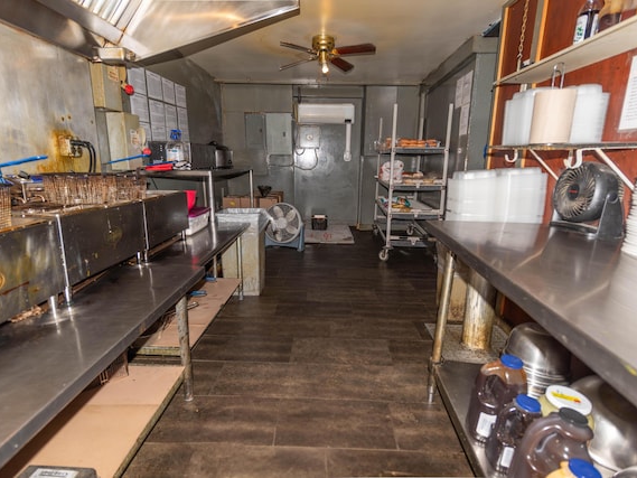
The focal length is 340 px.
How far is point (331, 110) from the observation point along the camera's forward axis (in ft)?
17.5

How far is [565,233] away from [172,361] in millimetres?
2108

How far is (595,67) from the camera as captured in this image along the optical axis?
63.2 inches

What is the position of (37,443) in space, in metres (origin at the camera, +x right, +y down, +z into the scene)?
(-0.91, 0.66, 1.10)

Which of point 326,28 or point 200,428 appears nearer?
point 200,428

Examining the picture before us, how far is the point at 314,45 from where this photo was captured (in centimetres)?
325

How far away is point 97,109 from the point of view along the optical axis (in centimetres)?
236

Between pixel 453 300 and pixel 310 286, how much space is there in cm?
129

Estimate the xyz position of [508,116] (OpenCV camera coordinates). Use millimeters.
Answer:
(995, -638, 1806)

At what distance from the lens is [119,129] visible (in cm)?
247

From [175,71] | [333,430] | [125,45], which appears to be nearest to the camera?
[333,430]

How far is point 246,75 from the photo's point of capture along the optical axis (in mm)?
4828

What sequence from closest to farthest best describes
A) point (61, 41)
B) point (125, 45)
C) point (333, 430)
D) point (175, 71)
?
point (333, 430) < point (61, 41) < point (125, 45) < point (175, 71)

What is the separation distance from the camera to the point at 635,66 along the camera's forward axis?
1.37 metres

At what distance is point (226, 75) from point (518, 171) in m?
4.32

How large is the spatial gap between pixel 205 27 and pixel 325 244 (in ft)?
9.70

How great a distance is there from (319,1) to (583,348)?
2749 millimetres

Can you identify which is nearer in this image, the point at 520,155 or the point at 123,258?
the point at 123,258

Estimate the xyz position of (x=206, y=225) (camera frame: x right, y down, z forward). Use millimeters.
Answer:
(-808, -96, 2466)

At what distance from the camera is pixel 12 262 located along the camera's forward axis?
0.86 m

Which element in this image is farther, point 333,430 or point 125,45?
point 125,45

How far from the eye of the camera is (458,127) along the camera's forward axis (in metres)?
3.85

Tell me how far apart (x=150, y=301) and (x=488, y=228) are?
54.0 inches
